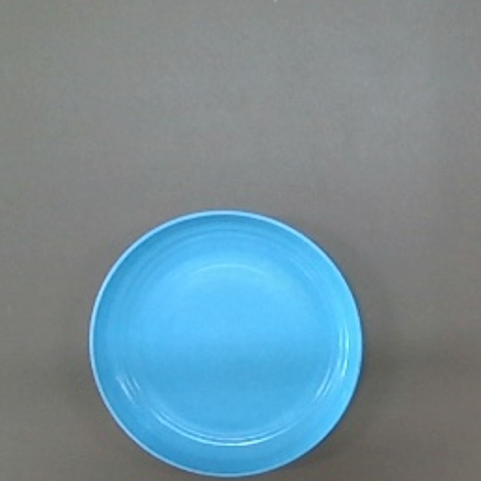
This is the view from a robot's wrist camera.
Q: How far from the camera would you say the blue plate is? I need it in mm. Return JSON.
A: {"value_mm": 541}
Q: Does the blue plate stretch wider than 400 mm? Return JSON.
A: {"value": false}
